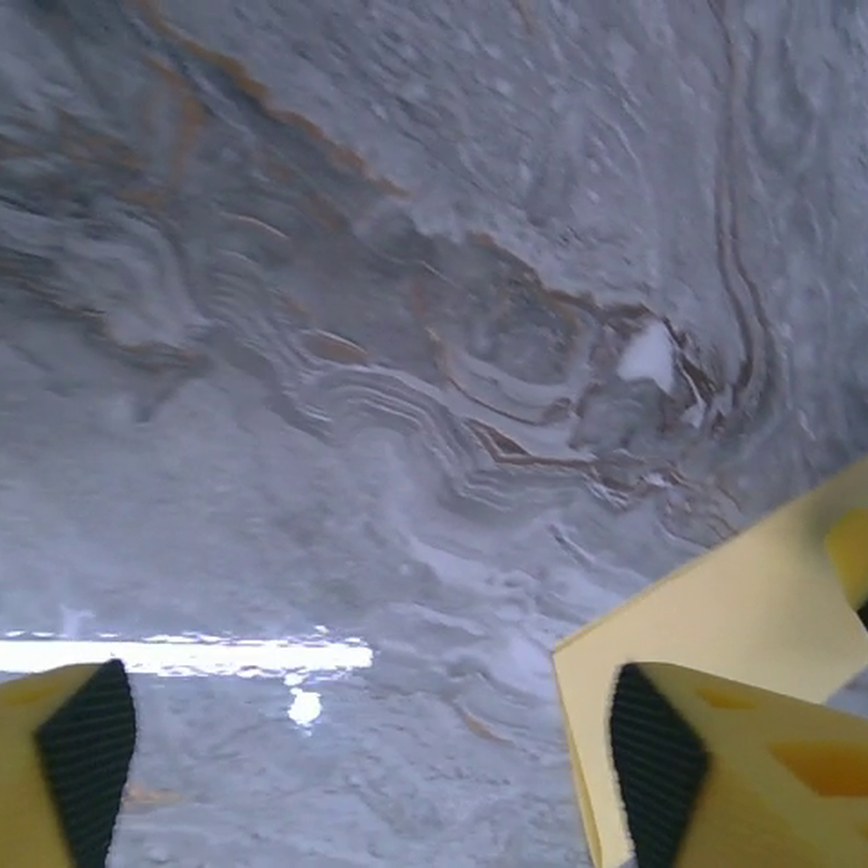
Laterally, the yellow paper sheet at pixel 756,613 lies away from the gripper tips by 13.4 centimetres to the right.
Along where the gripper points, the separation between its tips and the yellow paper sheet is 12.6 centimetres.
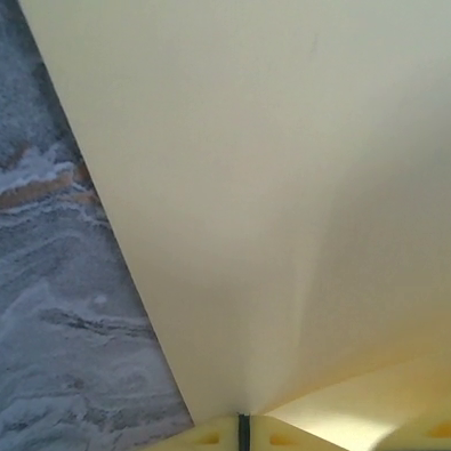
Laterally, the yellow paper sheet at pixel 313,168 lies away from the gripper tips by 1.3 centimetres to the right.
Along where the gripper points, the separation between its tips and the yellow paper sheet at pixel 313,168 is 1.5 centimetres.
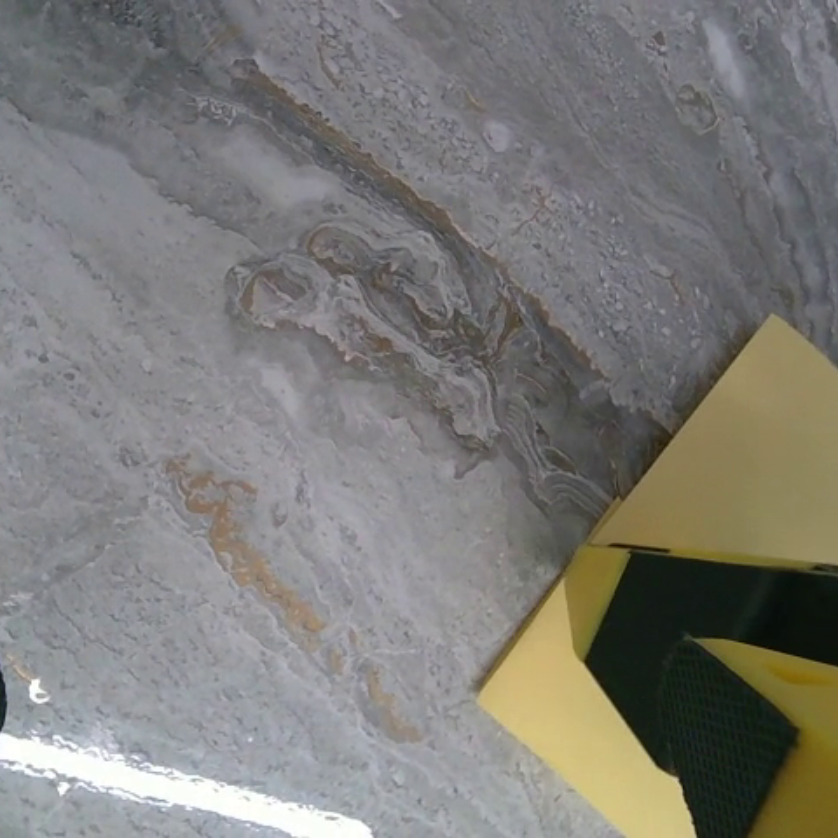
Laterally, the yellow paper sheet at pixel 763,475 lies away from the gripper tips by 17.5 centimetres to the right.
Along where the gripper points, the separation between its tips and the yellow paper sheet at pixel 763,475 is 17.1 centimetres.
